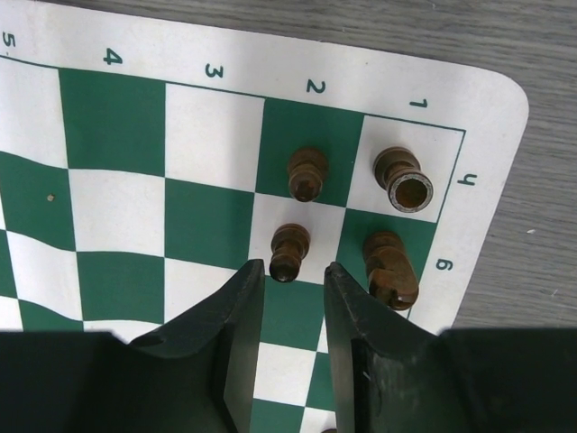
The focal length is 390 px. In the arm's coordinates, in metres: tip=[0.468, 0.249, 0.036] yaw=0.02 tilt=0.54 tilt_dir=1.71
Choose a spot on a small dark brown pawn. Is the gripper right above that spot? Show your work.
Small dark brown pawn: pixel (291, 234)
Spot straight below the gripper: (291, 268)
Gap right in the image ≈ -0.001 m
Gap up in the image ≈ 0.009 m
Image right, in the arm's axes = (cos(yaw), sin(yaw)) = (cos(0.02), sin(0.02)) = (1.000, 0.020)
Image up, in the arm's axes = (-sin(yaw), cos(yaw)) = (-0.020, 1.000)
Move = gap right × image right + gap up × image up = -0.001 × (1.000, 0.020) + 0.009 × (-0.020, 1.000) = (-0.001, 0.009) m
Goal = tip + move = (0.468, 0.249) + (-0.001, 0.009) = (0.467, 0.258) m
Length of the move = √((-0.001)² + 0.009²) = 0.009 m
Lined up (within 0.02 m)? 0.009 < 0.02, so yes
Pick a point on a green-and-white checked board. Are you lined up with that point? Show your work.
Green-and-white checked board: pixel (116, 125)
Spot straight below the gripper: (291, 268)
Gap right in the image ≈ -0.067 m
Gap up in the image ≈ 0.051 m
Image right, in the arm's axes = (cos(yaw), sin(yaw)) = (cos(0.02), sin(0.02)) = (1.000, 0.020)
Image up, in the arm's axes = (-sin(yaw), cos(yaw)) = (-0.020, 1.000)
Move = gap right × image right + gap up × image up = -0.067 × (1.000, 0.020) + 0.051 × (-0.020, 1.000) = (-0.068, 0.050) m
Goal = tip + move = (0.468, 0.249) + (-0.068, 0.050) = (0.400, 0.299) m
Length of the move = √((-0.068)² + 0.050²) = 0.084 m
Lined up (within 0.02 m)? 0.084 ≥ 0.02, so no
